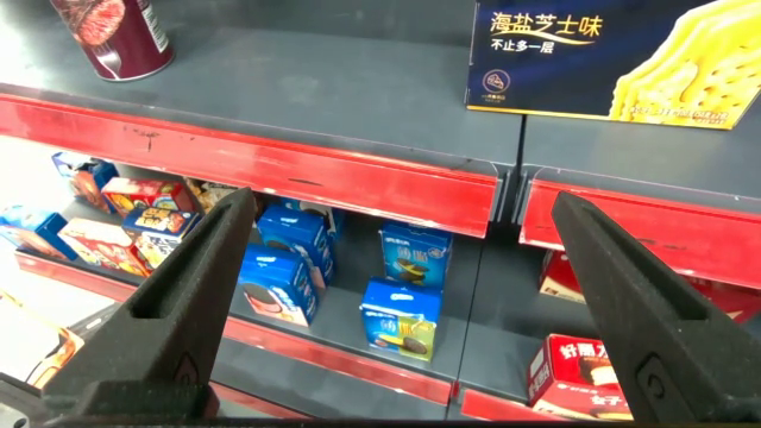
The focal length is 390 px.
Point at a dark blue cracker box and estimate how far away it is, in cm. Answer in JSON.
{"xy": [400, 308], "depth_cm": 46.8}
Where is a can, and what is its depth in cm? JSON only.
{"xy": [117, 31], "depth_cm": 30.3}
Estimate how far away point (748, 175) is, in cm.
20.4
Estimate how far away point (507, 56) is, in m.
0.23
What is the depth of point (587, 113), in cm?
24.2
